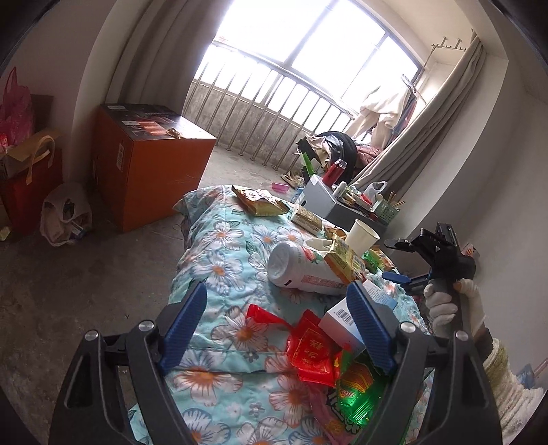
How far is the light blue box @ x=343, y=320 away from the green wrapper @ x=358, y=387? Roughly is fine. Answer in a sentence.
It's about 0.1 m.
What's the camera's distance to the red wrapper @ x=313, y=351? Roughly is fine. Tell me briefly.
About 0.2 m from the camera.
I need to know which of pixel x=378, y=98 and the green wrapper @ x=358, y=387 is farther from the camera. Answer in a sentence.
Pixel x=378, y=98 is further.
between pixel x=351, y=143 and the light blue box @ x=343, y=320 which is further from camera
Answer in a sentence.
The more distant is pixel x=351, y=143.
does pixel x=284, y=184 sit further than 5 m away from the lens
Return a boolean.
False
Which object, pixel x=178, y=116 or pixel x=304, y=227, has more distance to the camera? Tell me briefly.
Pixel x=178, y=116, I'd say.
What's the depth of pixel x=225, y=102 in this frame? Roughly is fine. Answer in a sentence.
The camera is 1.8 m from pixel x=225, y=102.
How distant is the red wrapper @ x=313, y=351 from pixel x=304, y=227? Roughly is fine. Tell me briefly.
approx 0.3 m
